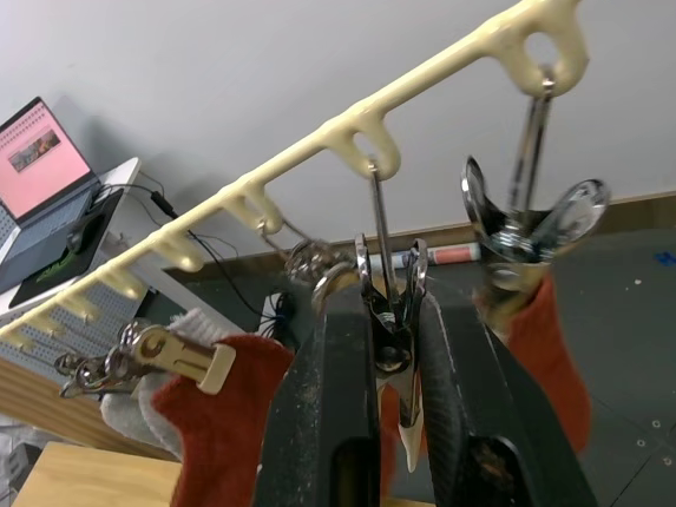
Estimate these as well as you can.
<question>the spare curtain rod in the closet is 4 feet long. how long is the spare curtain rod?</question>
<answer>4 feet</answer>
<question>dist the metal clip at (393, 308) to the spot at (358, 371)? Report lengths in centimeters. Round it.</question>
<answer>3 centimeters.</answer>
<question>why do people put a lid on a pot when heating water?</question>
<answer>it traps the heat so the water boils faster.</answer>
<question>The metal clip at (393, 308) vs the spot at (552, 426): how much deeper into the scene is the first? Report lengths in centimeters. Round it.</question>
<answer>3 centimeters.</answer>
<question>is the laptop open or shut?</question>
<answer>it's open, with a pink screen showing.</answer>
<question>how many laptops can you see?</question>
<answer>just one</answer>
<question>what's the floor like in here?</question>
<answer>it's a dark grey floor with a few small specks on it.</answer>
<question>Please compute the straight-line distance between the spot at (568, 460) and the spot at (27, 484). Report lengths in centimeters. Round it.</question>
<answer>69 centimeters.</answer>
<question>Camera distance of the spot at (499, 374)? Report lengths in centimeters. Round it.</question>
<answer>7 centimeters.</answer>
